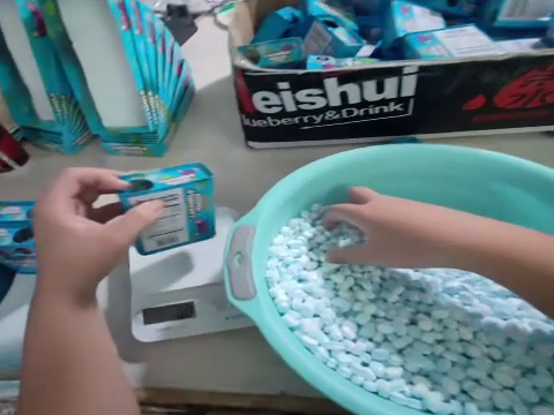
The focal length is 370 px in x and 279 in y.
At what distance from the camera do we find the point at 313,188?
366 mm

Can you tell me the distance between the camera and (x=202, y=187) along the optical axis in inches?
11.75

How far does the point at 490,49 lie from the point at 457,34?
44mm

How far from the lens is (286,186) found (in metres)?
0.338

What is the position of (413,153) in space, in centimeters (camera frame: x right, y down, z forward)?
(12.6, -6.8, 36.5)

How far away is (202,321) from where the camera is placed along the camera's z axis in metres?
0.347

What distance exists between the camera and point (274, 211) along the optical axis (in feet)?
1.091

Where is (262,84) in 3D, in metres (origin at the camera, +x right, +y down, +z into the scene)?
(-0.017, -0.175, 0.398)

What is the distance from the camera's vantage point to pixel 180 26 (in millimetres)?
741

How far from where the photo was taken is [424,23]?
48.2 cm

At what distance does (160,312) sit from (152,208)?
165 millimetres

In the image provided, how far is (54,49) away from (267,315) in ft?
1.577

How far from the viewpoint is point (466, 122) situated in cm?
47.6

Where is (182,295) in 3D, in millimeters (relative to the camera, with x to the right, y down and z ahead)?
(-97, 119, 365)

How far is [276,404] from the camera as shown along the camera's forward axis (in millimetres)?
308

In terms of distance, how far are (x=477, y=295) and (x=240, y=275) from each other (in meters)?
0.197
